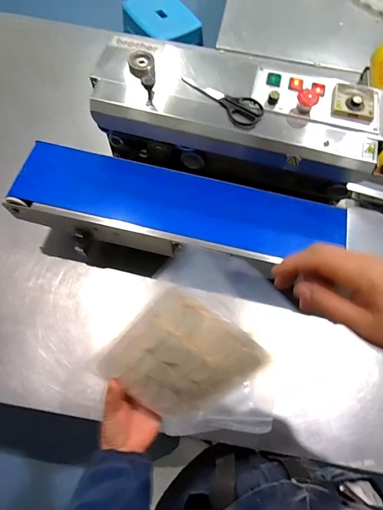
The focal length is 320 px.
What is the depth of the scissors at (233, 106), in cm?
57.4
